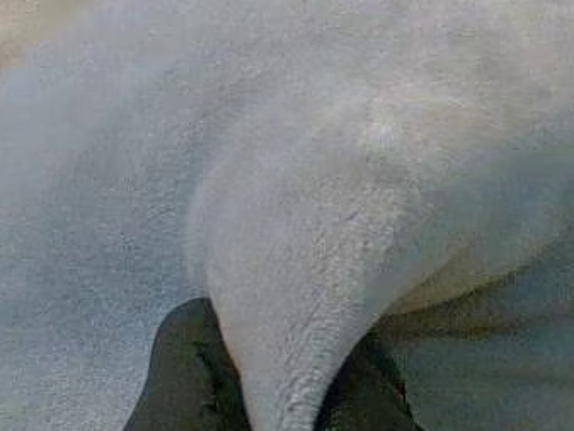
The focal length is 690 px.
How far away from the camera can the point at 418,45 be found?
11.5 centimetres

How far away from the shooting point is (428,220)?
0.08m

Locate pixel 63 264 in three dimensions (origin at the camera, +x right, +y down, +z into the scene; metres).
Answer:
(-0.039, 0.009, 0.116)

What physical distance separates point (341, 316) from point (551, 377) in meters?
0.06

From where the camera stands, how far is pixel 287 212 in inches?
3.04

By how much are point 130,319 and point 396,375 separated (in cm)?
5.2

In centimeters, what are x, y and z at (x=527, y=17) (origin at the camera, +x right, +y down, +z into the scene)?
(4.1, -3.4, 12.9)

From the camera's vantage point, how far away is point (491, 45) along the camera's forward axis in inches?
4.61

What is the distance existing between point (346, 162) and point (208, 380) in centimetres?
2.9

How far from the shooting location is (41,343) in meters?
0.11

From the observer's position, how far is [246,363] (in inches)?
2.69

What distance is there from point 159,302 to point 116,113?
0.04 m

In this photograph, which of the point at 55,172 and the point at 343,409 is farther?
the point at 55,172

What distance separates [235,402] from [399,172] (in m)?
0.03

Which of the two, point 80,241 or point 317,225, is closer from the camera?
point 317,225

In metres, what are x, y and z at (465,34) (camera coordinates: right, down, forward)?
(0.028, -0.029, 0.119)

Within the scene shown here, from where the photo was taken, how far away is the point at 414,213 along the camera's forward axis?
7.5cm

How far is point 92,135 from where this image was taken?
12.6cm

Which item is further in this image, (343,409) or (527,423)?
(527,423)

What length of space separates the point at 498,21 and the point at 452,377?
2.43 inches

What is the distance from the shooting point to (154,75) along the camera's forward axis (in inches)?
5.03
